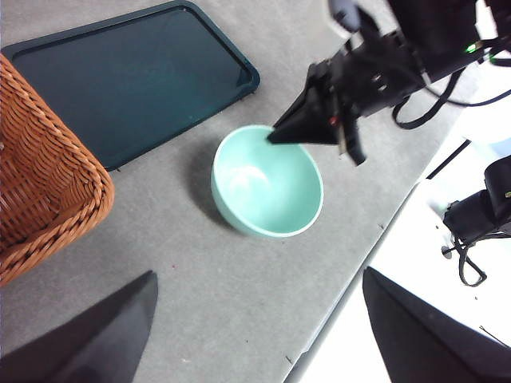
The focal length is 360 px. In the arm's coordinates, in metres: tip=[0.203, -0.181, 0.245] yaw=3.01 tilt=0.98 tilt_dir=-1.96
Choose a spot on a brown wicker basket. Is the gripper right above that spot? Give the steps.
Brown wicker basket: at (56, 187)
Spot straight below the gripper: (164, 367)
Offset right in the image ≈ -0.114 m
Offset up in the image ≈ 0.127 m
Image right, in the arm's axes = (cos(yaw), sin(yaw)) = (cos(3.01), sin(3.01)) = (-0.991, 0.131)
Image up, in the arm's axes = (-sin(yaw), cos(yaw)) = (-0.131, -0.991)
Move = offset right × image right + offset up × image up = -0.114 × (-0.991, 0.131) + 0.127 × (-0.131, -0.991) = (0.096, -0.141) m
Target = tip + move = (0.203, -0.181) + (0.096, -0.141) = (0.299, -0.322) m
Length of the move = √(0.096² + (-0.141)²) = 0.171 m
Lined up (within 0.02 m)? 0.171 ≥ 0.02, so no
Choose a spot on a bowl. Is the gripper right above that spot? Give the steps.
Bowl: at (267, 185)
Spot straight below the gripper: (164, 367)
Offset right in the image ≈ 0.085 m
Offset up in the image ≈ 0.193 m
Image right, in the arm's axes = (cos(yaw), sin(yaw)) = (cos(3.01), sin(3.01)) = (-0.991, 0.131)
Image up, in the arm's axes = (-sin(yaw), cos(yaw)) = (-0.131, -0.991)
Move = offset right × image right + offset up × image up = 0.085 × (-0.991, 0.131) + 0.193 × (-0.131, -0.991) = (-0.110, -0.180) m
Target = tip + move = (0.203, -0.181) + (-0.110, -0.180) = (0.093, -0.361) m
Length of the move = √((-0.110)² + (-0.180)²) = 0.211 m
Lined up (within 0.02 m)? 0.211 ≥ 0.02, so no
